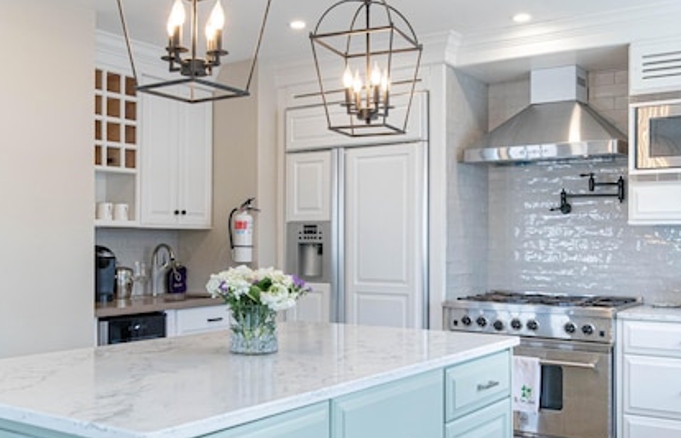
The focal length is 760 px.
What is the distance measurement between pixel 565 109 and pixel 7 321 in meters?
3.24

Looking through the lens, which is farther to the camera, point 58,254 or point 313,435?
point 58,254

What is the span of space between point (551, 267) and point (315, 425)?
10.8 ft

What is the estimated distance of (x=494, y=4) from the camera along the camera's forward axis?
3963mm

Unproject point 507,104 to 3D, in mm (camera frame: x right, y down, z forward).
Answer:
(1100, -750, 5032)

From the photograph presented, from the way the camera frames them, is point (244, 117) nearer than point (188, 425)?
No

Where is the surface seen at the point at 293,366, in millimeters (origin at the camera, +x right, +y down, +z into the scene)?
(-132, 416, 2118)

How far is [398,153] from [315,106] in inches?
28.2

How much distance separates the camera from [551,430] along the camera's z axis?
13.2ft

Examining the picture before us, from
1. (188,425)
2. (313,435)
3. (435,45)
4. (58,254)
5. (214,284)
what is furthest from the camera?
(435,45)

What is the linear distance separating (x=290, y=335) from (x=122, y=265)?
8.14 ft

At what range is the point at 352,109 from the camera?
2.58 metres

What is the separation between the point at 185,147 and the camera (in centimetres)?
502

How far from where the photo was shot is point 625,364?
152 inches

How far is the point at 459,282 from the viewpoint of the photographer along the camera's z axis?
4630 millimetres

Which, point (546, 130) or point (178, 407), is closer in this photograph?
point (178, 407)

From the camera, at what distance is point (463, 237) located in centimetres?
469

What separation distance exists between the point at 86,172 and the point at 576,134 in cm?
269

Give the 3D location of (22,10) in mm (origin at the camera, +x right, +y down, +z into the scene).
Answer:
(-1539, -1004, 3705)

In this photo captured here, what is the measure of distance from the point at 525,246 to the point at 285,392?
3403 millimetres

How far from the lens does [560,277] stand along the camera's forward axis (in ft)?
15.6

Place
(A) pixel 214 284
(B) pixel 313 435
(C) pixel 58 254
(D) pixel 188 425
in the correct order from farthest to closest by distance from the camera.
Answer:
(C) pixel 58 254 > (A) pixel 214 284 > (B) pixel 313 435 > (D) pixel 188 425

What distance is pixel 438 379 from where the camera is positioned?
7.53 ft
